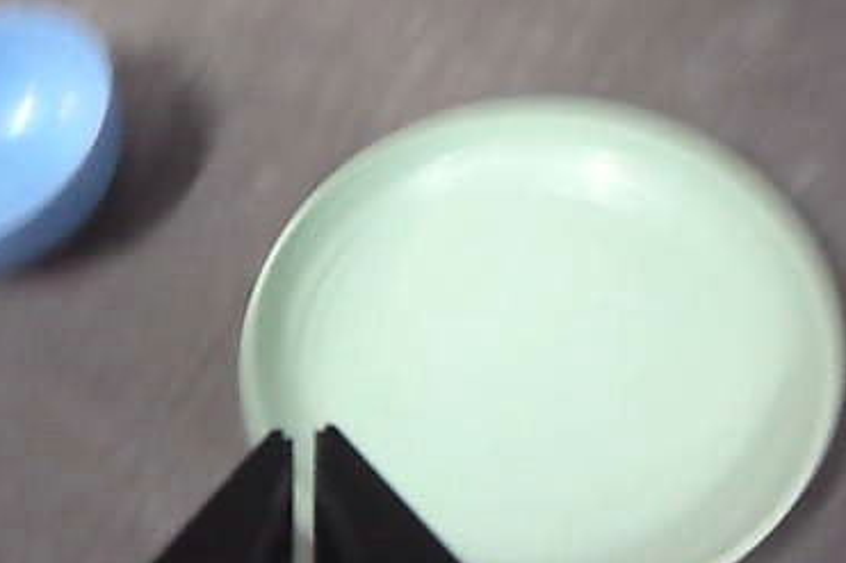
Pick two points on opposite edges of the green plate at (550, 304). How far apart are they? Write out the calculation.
True size ≈ 19.8 cm
Edge pixels: (282, 239), (817, 460)
Size in pixels = sqrt((817 - 282)^2 + (460 - 239)^2) = 579 px
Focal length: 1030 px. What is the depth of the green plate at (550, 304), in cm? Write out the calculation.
Distance from the camera = focal length * true size / size in pixels = 1030 * 19.8 / 579 = 35.2 cm
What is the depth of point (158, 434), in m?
0.400
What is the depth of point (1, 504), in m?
0.401
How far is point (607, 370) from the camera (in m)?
0.365
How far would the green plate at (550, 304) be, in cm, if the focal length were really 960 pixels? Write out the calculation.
Distance from the camera = focal length * true size / size in pixels = 960 * 19.8 / 579 = 32.8 cm
